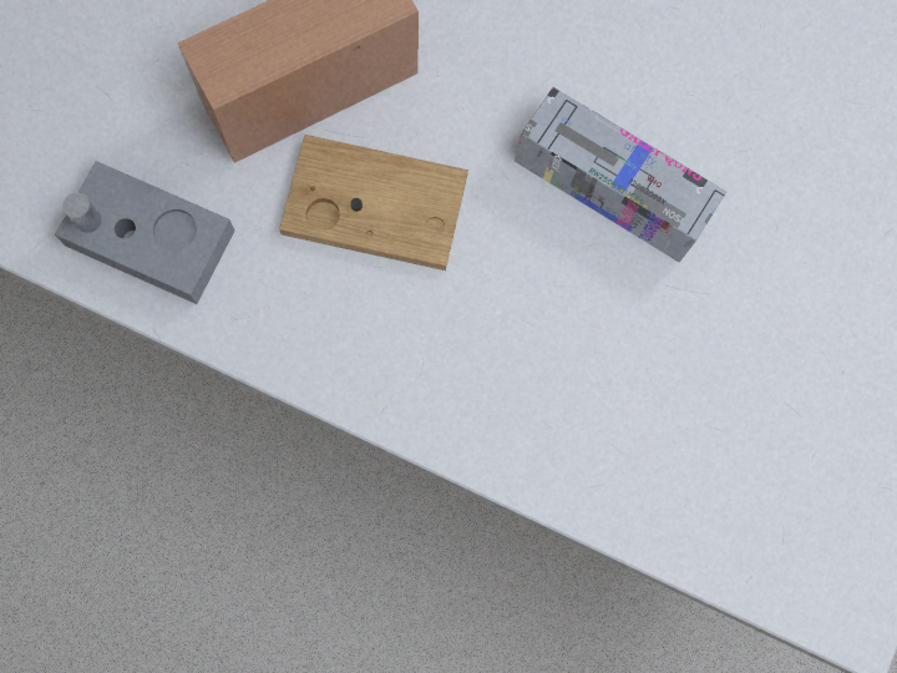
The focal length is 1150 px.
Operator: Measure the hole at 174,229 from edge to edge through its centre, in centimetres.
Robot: 4
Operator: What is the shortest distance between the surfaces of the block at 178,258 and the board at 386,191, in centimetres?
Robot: 4
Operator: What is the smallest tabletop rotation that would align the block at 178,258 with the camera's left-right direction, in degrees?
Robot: 24
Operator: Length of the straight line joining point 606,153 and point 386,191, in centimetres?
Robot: 20
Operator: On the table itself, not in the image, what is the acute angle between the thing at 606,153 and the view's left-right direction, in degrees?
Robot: 33
